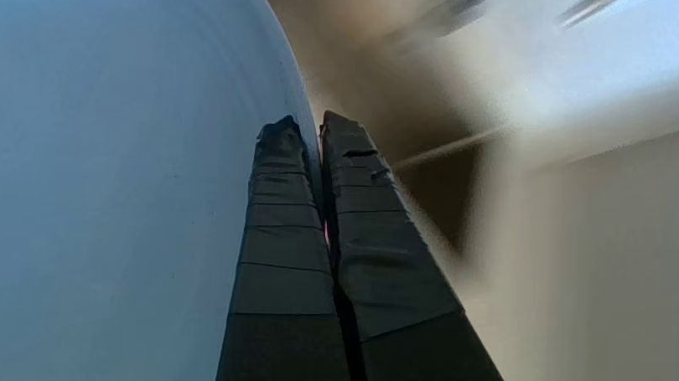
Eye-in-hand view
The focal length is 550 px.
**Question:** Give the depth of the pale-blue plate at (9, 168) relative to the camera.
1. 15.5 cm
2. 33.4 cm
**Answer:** 1.

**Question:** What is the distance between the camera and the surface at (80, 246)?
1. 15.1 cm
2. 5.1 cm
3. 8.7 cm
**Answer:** 1.

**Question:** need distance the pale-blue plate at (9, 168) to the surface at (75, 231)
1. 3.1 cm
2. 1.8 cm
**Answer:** 1.

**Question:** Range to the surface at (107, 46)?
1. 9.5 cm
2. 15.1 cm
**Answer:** 2.

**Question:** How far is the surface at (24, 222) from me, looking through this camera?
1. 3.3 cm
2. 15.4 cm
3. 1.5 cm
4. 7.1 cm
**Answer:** 2.

